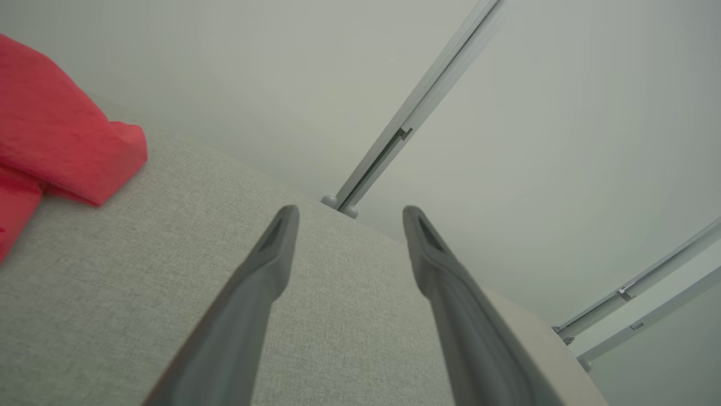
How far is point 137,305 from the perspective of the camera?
186mm

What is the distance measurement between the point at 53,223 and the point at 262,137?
19.41 inches

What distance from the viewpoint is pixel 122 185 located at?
0.253m

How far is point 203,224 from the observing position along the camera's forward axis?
273 mm

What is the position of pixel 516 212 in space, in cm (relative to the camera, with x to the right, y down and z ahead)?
(46.3, 4.7, 80.0)

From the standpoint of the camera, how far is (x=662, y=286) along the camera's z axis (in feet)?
2.855

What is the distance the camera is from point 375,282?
356mm

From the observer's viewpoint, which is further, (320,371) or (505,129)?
(505,129)

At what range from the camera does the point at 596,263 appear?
0.912m

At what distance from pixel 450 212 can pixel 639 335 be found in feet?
2.570

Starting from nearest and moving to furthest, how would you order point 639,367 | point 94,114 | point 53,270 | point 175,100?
point 53,270 → point 94,114 → point 175,100 → point 639,367

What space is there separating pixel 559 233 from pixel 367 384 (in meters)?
0.865

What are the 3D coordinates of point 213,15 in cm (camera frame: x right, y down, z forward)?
(-28.4, -35.6, 52.9)

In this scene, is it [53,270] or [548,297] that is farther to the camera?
[548,297]

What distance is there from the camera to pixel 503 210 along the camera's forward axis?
0.797 meters

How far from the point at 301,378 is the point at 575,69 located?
79.5 centimetres

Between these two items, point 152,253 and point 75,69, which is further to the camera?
point 75,69

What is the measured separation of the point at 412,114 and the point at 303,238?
1.459 feet

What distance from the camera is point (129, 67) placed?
566 mm

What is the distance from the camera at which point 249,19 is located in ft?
1.760

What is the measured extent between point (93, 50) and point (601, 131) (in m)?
1.190

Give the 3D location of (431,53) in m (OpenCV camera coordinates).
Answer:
(0.158, -0.306, 0.584)

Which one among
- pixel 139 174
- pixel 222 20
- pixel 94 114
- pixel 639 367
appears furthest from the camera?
pixel 639 367
